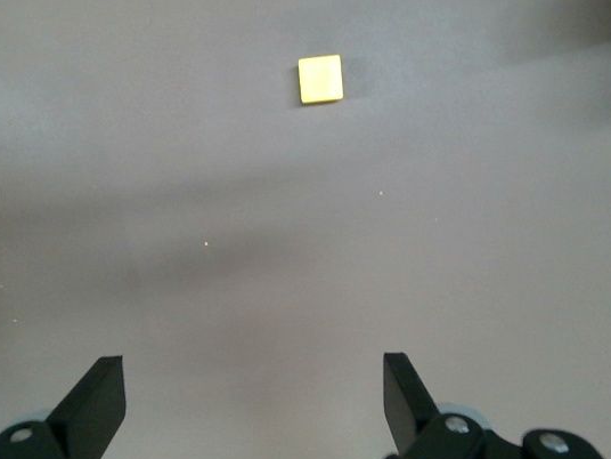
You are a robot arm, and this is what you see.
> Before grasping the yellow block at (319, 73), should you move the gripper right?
Yes
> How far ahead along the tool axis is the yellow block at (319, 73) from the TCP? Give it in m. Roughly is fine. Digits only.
0.38
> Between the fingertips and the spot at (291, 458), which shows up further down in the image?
The spot at (291, 458)
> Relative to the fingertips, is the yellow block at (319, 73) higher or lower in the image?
Higher
